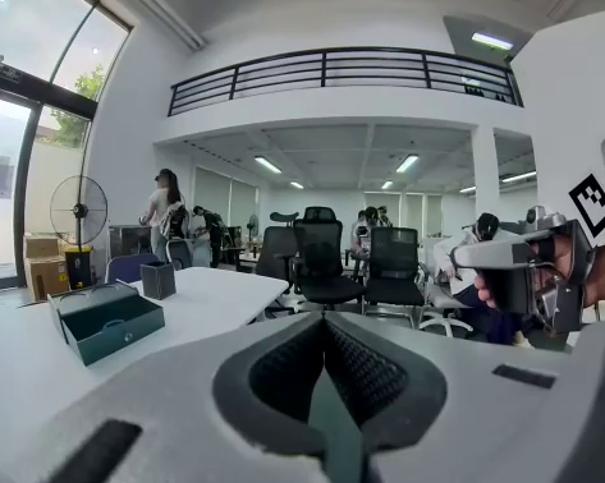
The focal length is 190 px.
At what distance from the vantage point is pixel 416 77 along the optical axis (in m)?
1.935

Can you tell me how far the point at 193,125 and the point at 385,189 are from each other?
198.50 inches

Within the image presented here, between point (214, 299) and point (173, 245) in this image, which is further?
point (173, 245)

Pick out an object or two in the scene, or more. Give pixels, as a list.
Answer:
- box [109,318]

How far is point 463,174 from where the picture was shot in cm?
411.1

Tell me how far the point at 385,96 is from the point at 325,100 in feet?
2.675

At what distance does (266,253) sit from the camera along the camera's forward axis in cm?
213.0

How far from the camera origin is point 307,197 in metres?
5.806

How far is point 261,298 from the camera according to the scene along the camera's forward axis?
2.375ft

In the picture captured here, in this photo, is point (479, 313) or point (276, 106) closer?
point (479, 313)

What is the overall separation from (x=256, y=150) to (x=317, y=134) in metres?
1.713

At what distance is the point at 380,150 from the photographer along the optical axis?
3.449 m

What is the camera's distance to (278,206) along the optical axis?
6077mm

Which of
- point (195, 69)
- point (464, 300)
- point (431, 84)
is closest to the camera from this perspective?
point (464, 300)

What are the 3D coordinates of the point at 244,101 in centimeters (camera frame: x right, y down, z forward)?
(-94.3, -213.7, 248.6)

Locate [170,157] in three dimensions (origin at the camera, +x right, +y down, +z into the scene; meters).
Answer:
(-2.907, -1.727, 3.550)

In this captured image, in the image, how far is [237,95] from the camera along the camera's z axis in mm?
2715

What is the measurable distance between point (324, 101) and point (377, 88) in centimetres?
75.6
